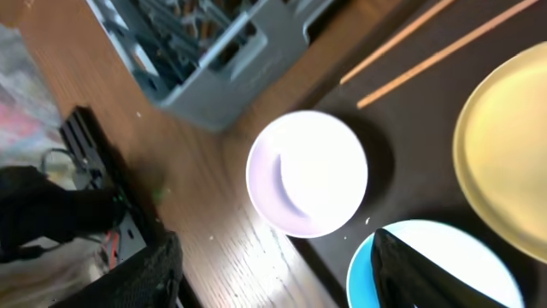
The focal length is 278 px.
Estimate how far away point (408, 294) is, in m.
0.06
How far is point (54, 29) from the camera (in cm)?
54.6
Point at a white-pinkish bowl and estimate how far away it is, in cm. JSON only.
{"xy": [308, 172], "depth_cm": 29.9}
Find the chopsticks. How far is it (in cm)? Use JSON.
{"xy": [438, 57], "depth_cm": 27.1}
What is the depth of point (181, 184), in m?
0.39
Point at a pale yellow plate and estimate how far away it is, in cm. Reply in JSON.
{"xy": [504, 162], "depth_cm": 23.8}
